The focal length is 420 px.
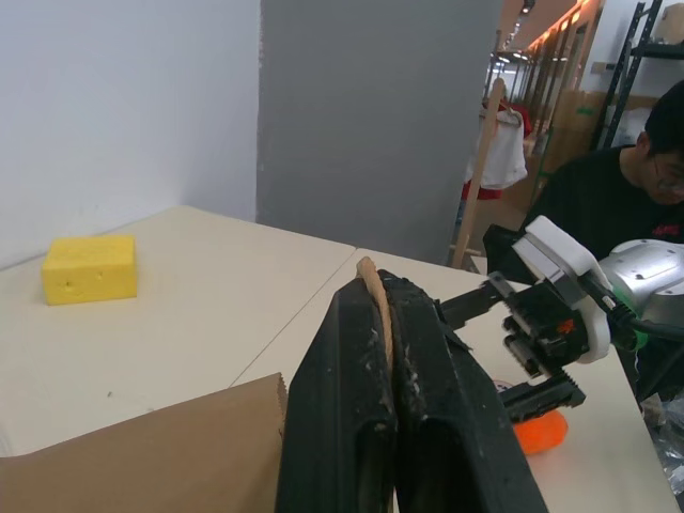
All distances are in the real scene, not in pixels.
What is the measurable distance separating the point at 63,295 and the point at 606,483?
574mm

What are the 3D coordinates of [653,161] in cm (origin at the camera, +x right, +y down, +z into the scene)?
(64.1, -20.0, 86.0)

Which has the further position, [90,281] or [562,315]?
[90,281]

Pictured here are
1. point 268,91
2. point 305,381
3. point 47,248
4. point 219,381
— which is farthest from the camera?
point 268,91

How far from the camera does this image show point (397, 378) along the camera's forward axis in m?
0.062

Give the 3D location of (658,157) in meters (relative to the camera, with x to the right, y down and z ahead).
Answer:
(0.639, -0.205, 0.843)

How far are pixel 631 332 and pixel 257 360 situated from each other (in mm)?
328

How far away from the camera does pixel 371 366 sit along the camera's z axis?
0.062 meters

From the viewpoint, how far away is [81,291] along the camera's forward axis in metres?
0.491

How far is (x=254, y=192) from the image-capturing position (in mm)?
1035

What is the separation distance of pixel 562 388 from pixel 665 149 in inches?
32.92

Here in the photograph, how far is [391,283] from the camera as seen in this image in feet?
0.275

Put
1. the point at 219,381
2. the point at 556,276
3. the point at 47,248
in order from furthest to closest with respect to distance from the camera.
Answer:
the point at 47,248, the point at 219,381, the point at 556,276

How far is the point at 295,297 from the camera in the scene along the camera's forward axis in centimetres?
55.6

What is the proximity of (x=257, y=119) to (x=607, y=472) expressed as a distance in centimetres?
89.8

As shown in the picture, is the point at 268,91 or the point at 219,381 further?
the point at 268,91

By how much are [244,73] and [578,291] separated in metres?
0.846

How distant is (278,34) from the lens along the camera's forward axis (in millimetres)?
900

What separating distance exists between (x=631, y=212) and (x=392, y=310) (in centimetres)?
106.1

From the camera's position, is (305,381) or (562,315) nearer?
(305,381)

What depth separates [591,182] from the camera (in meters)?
0.954

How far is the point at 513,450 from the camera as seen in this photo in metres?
0.058

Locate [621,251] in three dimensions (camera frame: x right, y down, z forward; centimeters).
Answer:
(20.7, -0.5, 31.0)
